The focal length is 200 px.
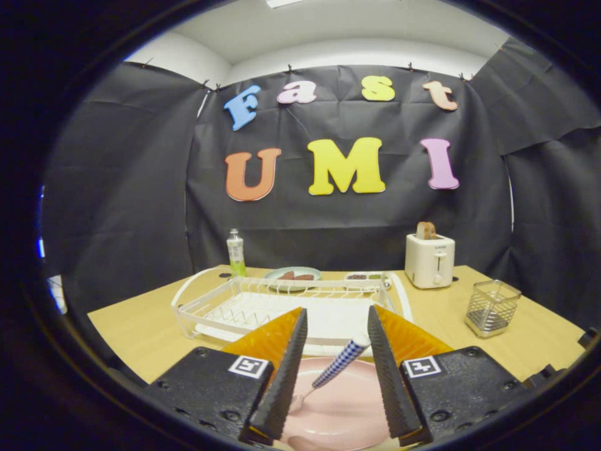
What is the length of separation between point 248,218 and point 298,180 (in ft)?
1.05

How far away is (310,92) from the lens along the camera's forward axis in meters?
0.88

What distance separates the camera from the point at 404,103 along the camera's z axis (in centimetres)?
76.1

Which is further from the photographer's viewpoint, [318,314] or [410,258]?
[410,258]

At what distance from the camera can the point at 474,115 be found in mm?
631

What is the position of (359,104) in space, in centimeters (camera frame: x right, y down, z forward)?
(26.2, -71.8, 82.1)

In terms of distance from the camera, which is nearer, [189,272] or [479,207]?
[479,207]

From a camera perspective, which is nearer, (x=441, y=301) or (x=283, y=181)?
(x=441, y=301)

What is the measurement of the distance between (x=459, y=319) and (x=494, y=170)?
0.92 metres

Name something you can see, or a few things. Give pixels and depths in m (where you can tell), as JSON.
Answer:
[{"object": "white toaster", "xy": [429, 260], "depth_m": 0.479}, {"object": "white dish rack", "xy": [234, 307], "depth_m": 0.436}, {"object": "small pale plate", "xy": [292, 274], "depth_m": 0.707}, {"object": "wire basket", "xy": [491, 307]}, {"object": "small tray", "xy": [365, 275], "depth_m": 0.670}, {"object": "spoon", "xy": [337, 367]}]

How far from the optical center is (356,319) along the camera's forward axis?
1.188ft

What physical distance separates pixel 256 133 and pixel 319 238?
708mm

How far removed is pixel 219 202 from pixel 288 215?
0.39 meters

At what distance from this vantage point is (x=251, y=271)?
834 mm

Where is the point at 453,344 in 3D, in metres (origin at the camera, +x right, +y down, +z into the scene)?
(0.242, 0.234, 0.202)

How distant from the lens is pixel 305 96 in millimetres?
881

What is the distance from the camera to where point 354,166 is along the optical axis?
0.84 m

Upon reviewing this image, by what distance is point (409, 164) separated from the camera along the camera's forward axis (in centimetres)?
77.4
